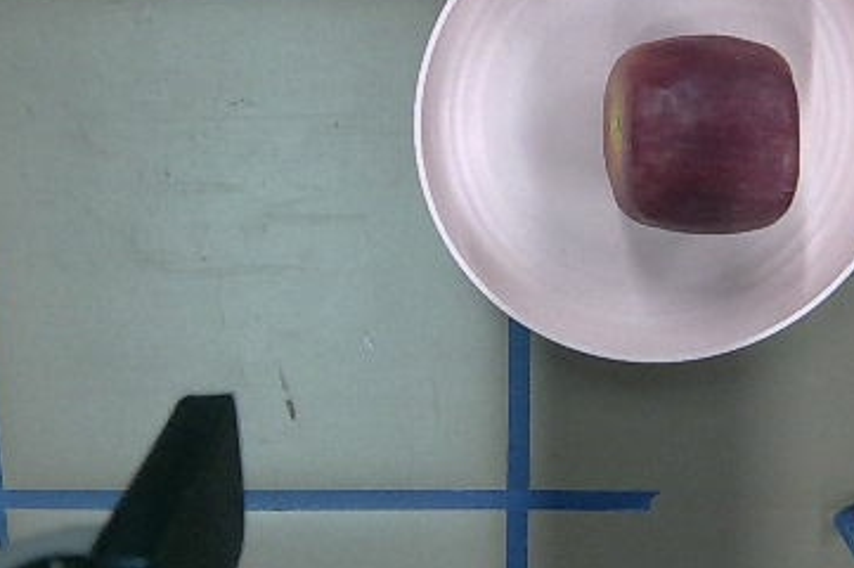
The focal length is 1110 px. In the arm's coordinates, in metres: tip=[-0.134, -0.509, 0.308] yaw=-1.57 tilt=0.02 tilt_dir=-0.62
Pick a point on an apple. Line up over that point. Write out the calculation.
Apple: at (699, 107)
Where the gripper would land: (524, 107)
Gap right in the image ≈ 0.060 m
Gap up in the image ≈ 0.010 m
Image right, in the arm's axes = (cos(yaw), sin(yaw)) = (cos(-1.57), sin(-1.57)) = (0.001, -1.000)
Image up, in the arm's axes = (-sin(yaw), cos(yaw)) = (1.000, 0.001)
Move = gap right · image right + gap up · image up = 0.060 · (0.001, -1.000) + 0.010 · (1.000, 0.001) = (0.010, -0.060) m
New position = tip + move = (-0.134, -0.509) + (0.010, -0.060) = (-0.124, -0.569) m
Length of the move = √(0.010² + (-0.060)²) = 0.061 m
Lined up already (within 0.02 m)? 0.061 ≥ 0.02, so no
